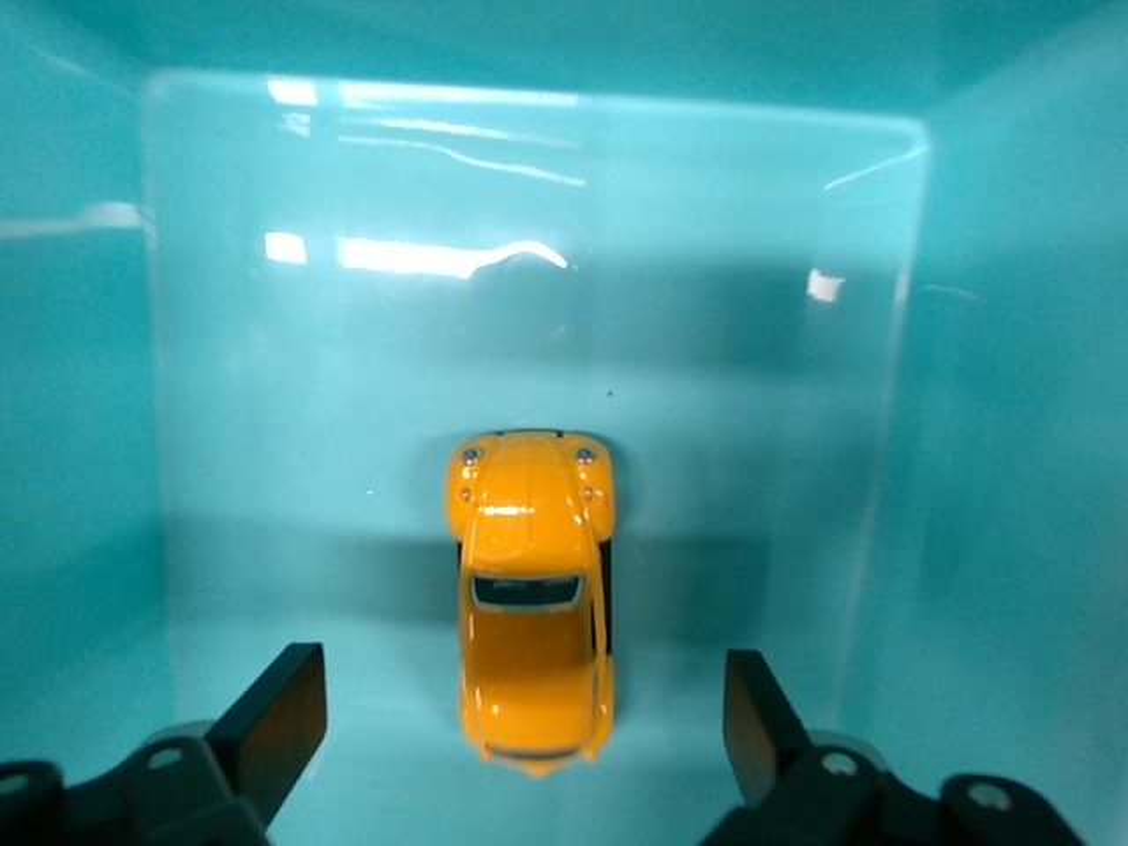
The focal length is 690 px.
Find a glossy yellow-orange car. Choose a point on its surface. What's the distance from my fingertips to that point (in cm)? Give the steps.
Where the fingertips would meet: at (526, 688), depth ≈ 16.4 cm
Glossy yellow-orange car: at (531, 494), depth ≈ 17.8 cm
Ahead = object depth − fingertip depth = 17.8 − 16.4 = 1.4 cm
Right of the fingertips ≈ 0.0 cm
Down from the fingertips ≈ -4.6 cm
Distance = √(ahead² + right² + down²) = √(1.4² + 0.0² + (-4.6)²) = 4.8 cm
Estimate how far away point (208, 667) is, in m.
0.223
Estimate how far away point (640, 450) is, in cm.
20.7
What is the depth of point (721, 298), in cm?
19.7
